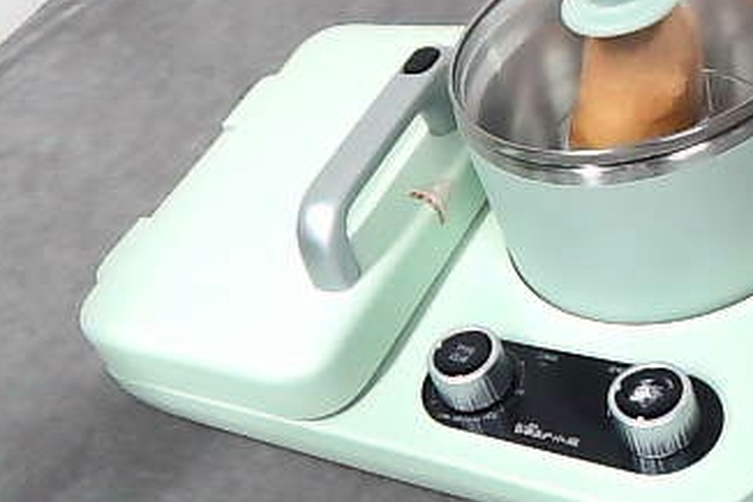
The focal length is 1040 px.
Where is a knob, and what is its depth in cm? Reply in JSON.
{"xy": [474, 371], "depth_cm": 43.6}
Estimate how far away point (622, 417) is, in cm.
39.8
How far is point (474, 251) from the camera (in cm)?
51.0
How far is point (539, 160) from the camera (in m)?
0.398
